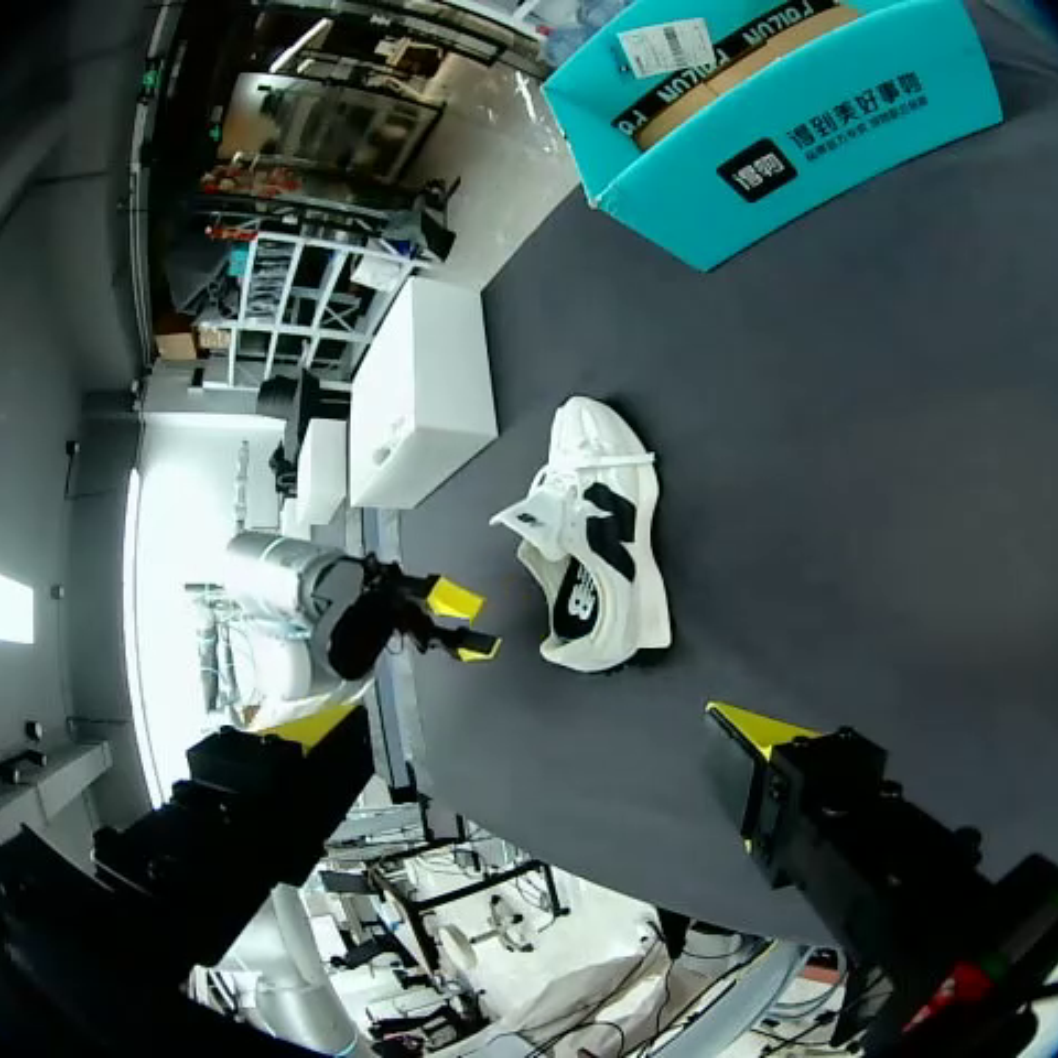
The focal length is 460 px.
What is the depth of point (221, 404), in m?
3.997
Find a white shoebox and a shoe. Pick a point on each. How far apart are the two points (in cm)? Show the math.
White shoebox: at (424, 397), depth ≈ 63.2 cm
Shoe: at (580, 523), depth ≈ 42.3 cm
Offset in the image plane ≈ 27.9 cm
Depth offset = 63.2 − 42.3 = 20.9 cm
Straight-line distance = √(offset in the image plane² + depth offset²) = √(27.9² + 20.9²) = 34.9 cm
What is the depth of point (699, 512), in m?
0.416
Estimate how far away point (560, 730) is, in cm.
57.7
